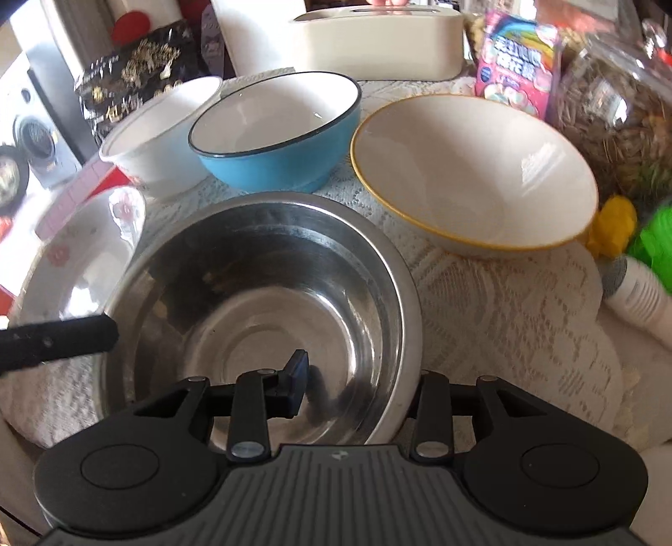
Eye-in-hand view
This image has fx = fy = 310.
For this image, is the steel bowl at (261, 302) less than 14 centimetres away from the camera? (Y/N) N.
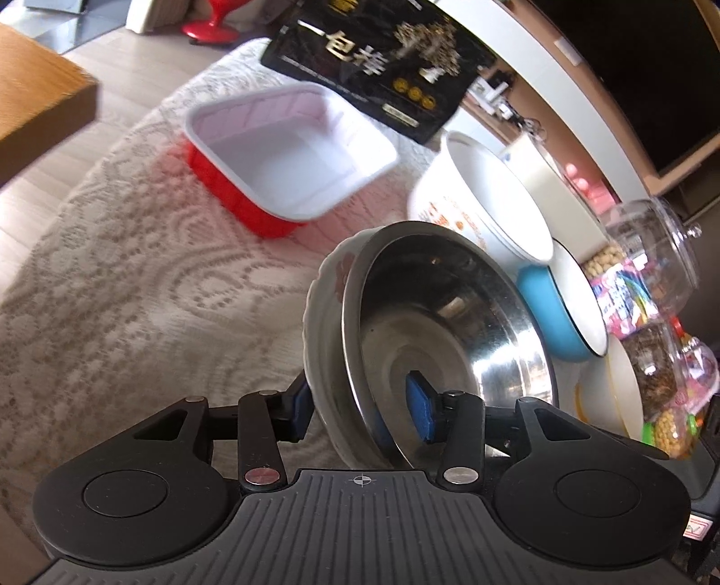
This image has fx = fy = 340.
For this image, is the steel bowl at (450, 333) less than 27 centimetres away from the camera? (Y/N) Y.
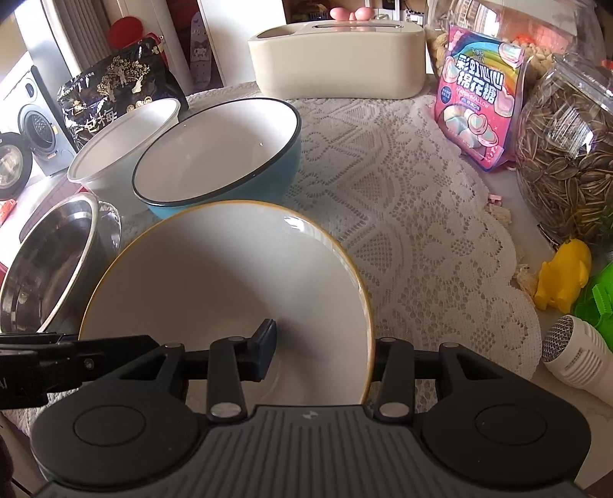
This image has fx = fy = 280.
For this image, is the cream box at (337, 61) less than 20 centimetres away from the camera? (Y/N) N.
